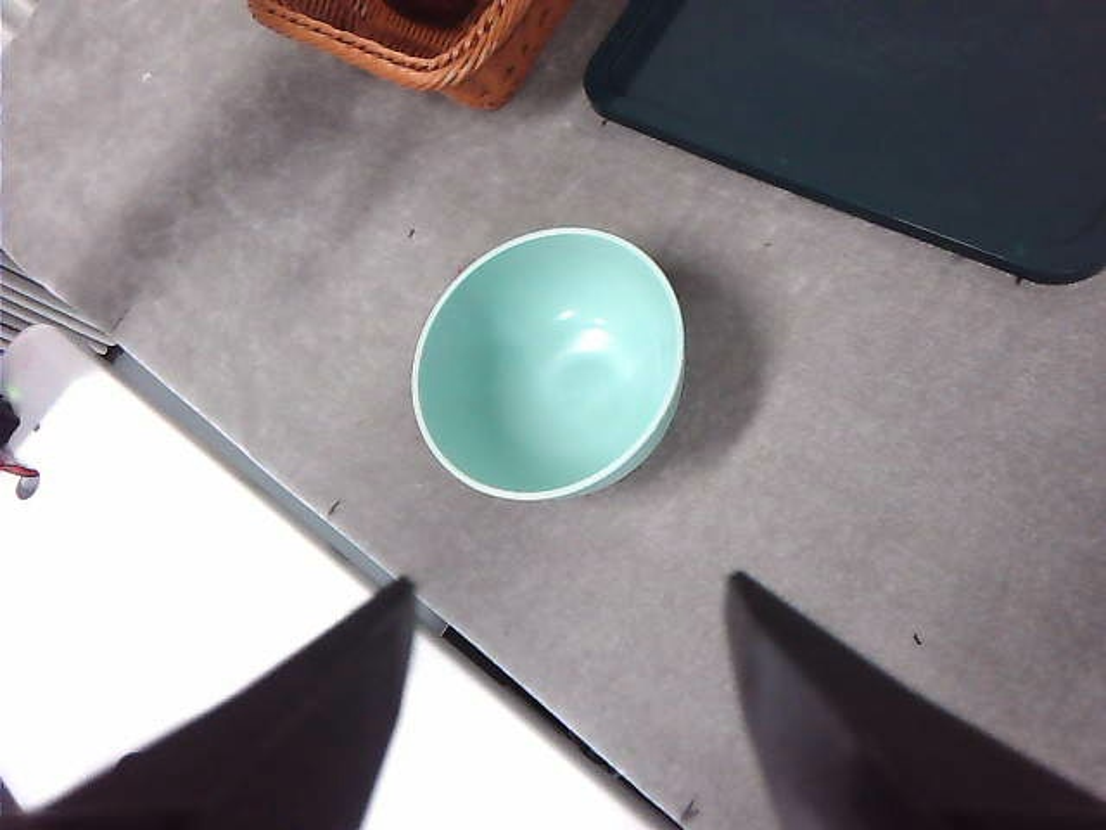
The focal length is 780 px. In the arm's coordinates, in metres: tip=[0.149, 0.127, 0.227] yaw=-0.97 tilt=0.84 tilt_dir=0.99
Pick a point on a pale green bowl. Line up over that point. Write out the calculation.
Pale green bowl: at (546, 379)
Going straight down, the gripper lands at: (772, 685)
Gap right in the image ≈ -0.092 m
Gap up in the image ≈ 0.138 m
Image right, in the arm's axes = (cos(yaw), sin(yaw)) = (cos(-0.97), sin(-0.97)) = (0.565, -0.825)
Image up, in the arm's axes = (-sin(yaw), cos(yaw)) = (0.825, 0.565)
Move = gap right · image right + gap up · image up = -0.092 · (0.565, -0.825) + 0.138 · (0.825, 0.565) = (0.062, 0.154) m
New position = tip + move = (0.149, 0.127) + (0.062, 0.154) = (0.211, 0.281) m
Length of the move = √(0.062² + 0.154²) = 0.166 m
Lined up to begin with (within 0.02 m)? 0.166 ≥ 0.02, so no
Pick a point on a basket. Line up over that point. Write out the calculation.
Basket: at (477, 61)
Going straight down, the gripper lands at: (772, 685)
Gap right in the image ≈ -0.106 m
Gap up in the image ≈ 0.285 m
Image right, in the arm's axes = (cos(yaw), sin(yaw)) = (cos(-0.97), sin(-0.97)) = (0.565, -0.825)
Image up, in the arm's axes = (-sin(yaw), cos(yaw)) = (0.825, 0.565)
Move = gap right · image right + gap up · image up = -0.106 · (0.565, -0.825) + 0.285 · (0.825, 0.565) = (0.175, 0.248) m
New position = tip + move = (0.149, 0.127) + (0.175, 0.248) = (0.324, 0.375) m
Length of the move = √(0.175² + 0.248²) = 0.304 m
Lined up to begin with (within 0.02 m)? 0.304 ≥ 0.02, so no
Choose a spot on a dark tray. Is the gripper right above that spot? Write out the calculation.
Dark tray: at (942, 120)
Going straight down, the gripper lands at: (772, 685)
Gap right in the image ≈ 0.095 m
Gap up in the image ≈ 0.234 m
Image right, in the arm's axes = (cos(yaw), sin(yaw)) = (cos(-0.97), sin(-0.97)) = (0.565, -0.825)
Image up, in the arm's axes = (-sin(yaw), cos(yaw)) = (0.825, 0.565)
Move = gap right · image right + gap up · image up = 0.095 · (0.565, -0.825) + 0.234 · (0.825, 0.565) = (0.247, 0.054) m
New position = tip + move = (0.149, 0.127) + (0.247, 0.054) = (0.396, 0.181) m
Length of the move = √(0.247² + 0.054²) = 0.253 m
Lined up (within 0.02 m)? 0.253 ≥ 0.02, so no
